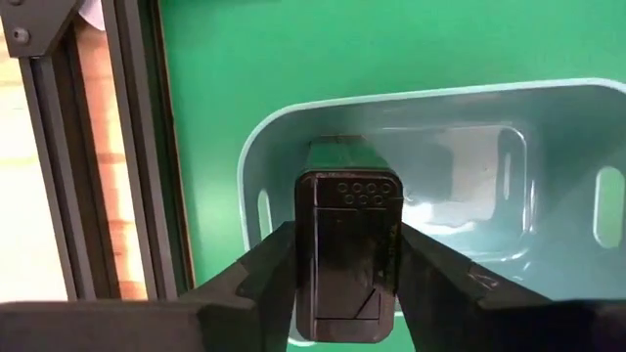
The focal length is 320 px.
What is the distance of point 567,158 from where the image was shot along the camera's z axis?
0.483ft

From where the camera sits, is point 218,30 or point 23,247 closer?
point 218,30

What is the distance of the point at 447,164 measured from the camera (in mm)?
175

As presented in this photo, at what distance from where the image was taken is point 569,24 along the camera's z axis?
158 millimetres

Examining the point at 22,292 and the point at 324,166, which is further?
the point at 22,292

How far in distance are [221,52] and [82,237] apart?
14.2cm

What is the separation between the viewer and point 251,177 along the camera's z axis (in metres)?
0.13

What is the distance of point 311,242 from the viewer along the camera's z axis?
92 mm

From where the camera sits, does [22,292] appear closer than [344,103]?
No

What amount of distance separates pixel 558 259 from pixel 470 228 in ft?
0.14

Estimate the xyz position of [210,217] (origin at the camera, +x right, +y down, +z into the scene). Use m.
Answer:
(-0.066, 0.024, 0.200)

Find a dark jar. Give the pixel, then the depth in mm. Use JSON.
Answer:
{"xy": [348, 248], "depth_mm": 92}

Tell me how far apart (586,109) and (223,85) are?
17.4 centimetres

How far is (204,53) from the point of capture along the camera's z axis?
18.2 centimetres

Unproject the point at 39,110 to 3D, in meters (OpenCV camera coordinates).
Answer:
(-0.159, -0.039, 0.181)

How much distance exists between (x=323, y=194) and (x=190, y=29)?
0.15 metres

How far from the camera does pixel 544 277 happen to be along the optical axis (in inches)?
6.16

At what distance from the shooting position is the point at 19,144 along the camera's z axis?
0.643 feet
